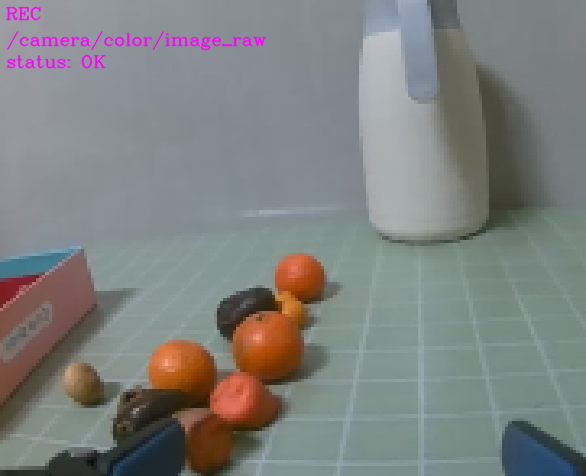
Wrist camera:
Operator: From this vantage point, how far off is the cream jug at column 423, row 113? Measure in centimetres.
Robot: Approximately 43.7 centimetres
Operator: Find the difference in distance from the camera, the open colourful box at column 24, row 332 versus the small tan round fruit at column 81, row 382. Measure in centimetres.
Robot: Approximately 6.0 centimetres
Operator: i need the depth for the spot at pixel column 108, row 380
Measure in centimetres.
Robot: Approximately 31.4 centimetres
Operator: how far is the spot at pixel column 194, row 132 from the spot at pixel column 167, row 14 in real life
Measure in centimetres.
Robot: Approximately 17.7 centimetres
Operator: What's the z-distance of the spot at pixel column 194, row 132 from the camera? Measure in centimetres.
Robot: Approximately 65.4 centimetres
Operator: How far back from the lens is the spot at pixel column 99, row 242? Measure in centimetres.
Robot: Approximately 73.3 centimetres
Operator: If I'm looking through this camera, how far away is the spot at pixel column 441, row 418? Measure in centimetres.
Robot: Approximately 22.3 centimetres
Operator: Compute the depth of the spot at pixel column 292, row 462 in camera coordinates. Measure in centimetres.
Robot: Approximately 21.1 centimetres
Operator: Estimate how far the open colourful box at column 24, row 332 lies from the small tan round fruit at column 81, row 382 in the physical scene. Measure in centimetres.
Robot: Approximately 10.1 centimetres
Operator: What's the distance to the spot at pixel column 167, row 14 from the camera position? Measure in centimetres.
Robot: Approximately 61.7 centimetres
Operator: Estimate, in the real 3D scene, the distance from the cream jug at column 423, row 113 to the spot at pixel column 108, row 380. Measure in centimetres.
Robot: Approximately 35.2 centimetres
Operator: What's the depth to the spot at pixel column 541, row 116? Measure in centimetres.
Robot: Approximately 53.0 centimetres
